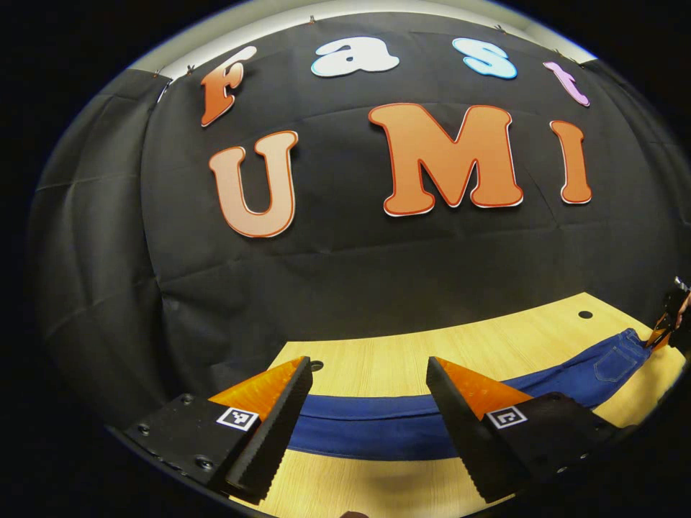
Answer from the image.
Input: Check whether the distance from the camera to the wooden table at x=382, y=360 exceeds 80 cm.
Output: No
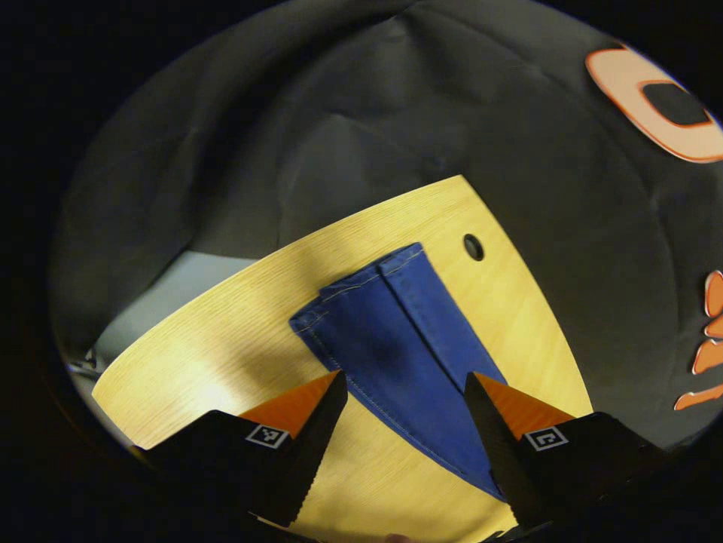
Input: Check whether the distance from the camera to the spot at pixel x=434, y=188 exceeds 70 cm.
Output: No
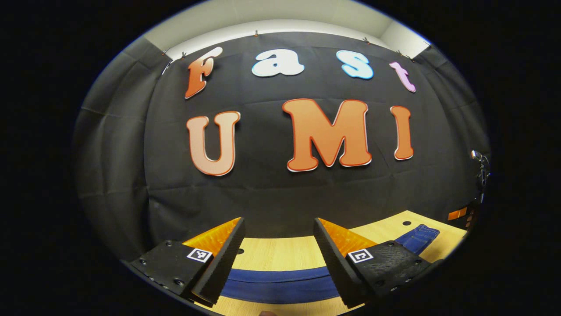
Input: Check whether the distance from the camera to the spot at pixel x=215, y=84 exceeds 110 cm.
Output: No
